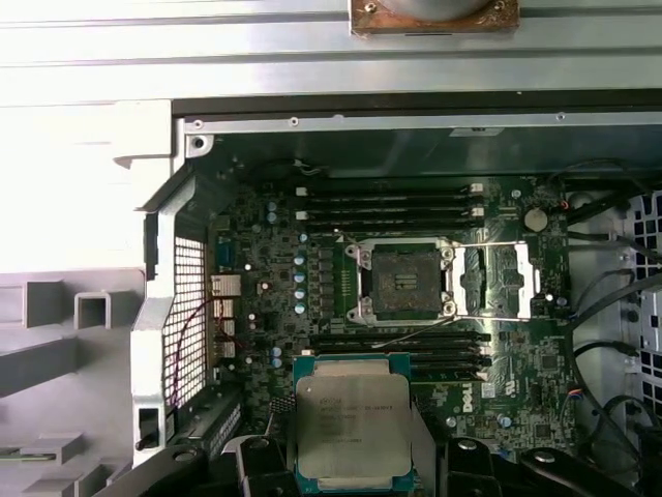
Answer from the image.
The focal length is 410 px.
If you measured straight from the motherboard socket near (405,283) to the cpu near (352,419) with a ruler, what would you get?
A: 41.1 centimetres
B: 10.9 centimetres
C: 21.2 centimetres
C: 21.2 centimetres
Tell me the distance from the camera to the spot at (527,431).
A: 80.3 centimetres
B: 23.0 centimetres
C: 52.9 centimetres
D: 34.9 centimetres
D: 34.9 centimetres
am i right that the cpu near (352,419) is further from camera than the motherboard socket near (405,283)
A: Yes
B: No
B: No
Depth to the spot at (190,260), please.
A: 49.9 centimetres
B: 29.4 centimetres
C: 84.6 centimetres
B: 29.4 centimetres
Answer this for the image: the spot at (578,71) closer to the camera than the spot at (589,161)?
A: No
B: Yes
A: No
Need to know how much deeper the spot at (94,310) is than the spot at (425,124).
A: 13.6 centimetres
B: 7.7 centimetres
A: 13.6 centimetres
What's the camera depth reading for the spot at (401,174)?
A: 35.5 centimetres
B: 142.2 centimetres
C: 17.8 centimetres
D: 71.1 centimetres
A: 35.5 centimetres
